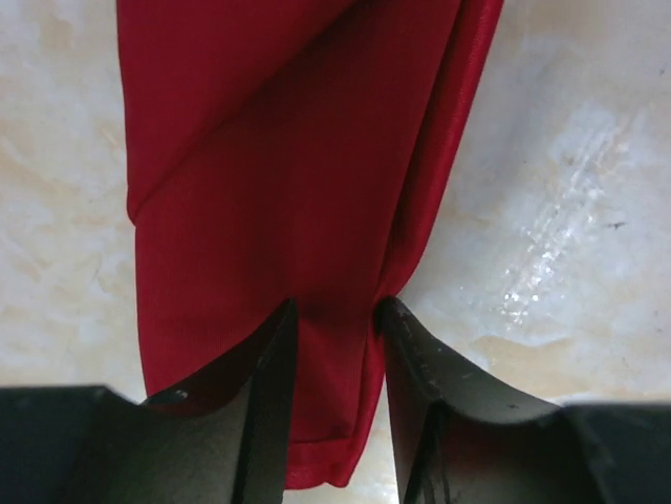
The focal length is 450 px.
far object pixel [302, 331] vs pixel [195, 88] = Pixel [302, 331].
red cloth pixel = [299, 168]
